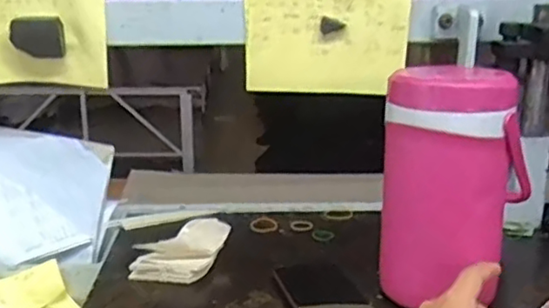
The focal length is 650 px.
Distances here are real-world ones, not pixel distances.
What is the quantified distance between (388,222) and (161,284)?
25.5 cm

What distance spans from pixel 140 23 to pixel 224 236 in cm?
31.0

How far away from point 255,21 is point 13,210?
1.451 ft

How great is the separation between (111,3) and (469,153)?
51.2cm

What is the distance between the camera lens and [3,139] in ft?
3.110

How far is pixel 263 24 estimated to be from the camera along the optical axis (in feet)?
2.814

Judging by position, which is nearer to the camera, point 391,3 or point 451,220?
point 451,220

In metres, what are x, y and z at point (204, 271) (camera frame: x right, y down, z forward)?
(-0.079, 0.131, 0.725)

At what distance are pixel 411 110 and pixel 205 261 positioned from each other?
0.290 m

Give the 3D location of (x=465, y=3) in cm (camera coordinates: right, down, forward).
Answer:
(24.5, -19.4, 84.4)

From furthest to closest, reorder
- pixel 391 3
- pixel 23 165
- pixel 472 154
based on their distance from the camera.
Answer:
pixel 23 165
pixel 391 3
pixel 472 154

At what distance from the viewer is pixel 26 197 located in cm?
93.7

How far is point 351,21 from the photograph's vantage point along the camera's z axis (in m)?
0.873

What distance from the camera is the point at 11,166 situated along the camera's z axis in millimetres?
943

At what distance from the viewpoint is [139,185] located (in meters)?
2.116

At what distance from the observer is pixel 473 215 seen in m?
0.650

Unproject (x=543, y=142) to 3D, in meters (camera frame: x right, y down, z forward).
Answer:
(0.343, -0.015, 0.840)

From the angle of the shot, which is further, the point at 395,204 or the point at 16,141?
the point at 16,141

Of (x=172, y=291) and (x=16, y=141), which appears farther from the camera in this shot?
(x=16, y=141)

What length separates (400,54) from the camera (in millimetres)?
884

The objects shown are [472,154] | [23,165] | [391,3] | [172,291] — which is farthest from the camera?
[23,165]

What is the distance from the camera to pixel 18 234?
90.5 centimetres

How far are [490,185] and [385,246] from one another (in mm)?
125
